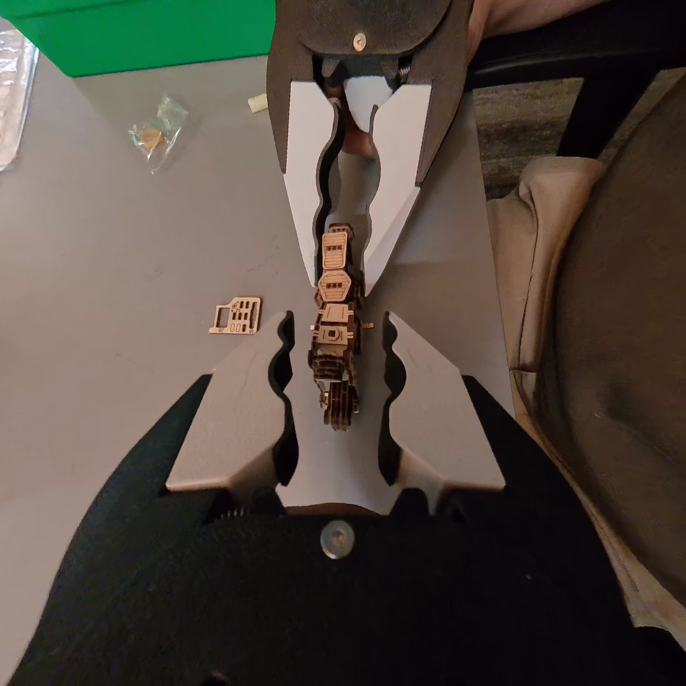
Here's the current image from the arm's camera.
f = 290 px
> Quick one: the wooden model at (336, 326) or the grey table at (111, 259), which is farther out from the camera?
the grey table
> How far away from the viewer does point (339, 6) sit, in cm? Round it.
~13 cm
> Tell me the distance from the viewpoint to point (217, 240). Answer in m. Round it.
~0.24 m
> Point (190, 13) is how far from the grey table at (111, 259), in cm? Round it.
~22 cm
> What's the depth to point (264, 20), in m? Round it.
~0.25 m
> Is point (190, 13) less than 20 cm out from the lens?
no
